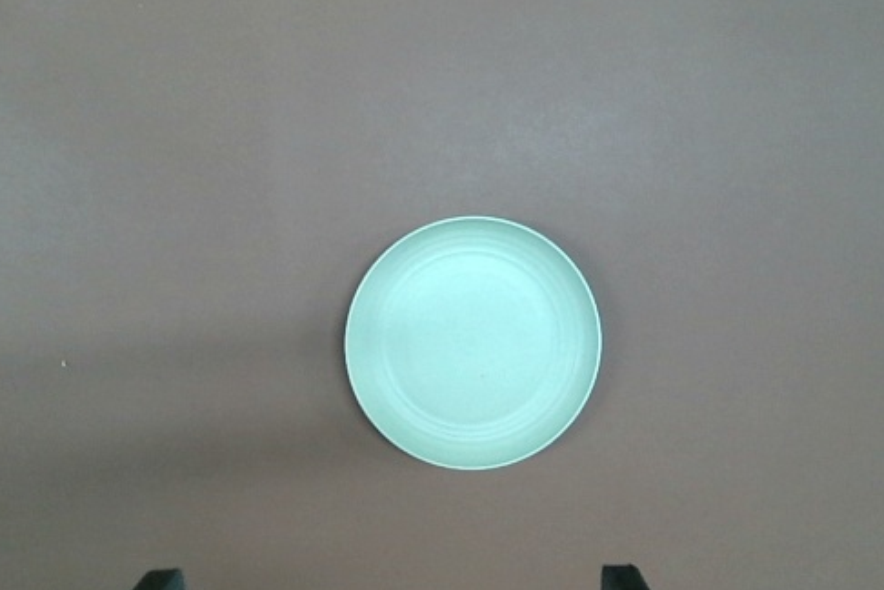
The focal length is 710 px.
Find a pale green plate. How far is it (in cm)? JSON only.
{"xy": [475, 334], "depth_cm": 62.9}
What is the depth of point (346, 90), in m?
0.603
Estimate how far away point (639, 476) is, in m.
0.656
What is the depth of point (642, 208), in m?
0.622
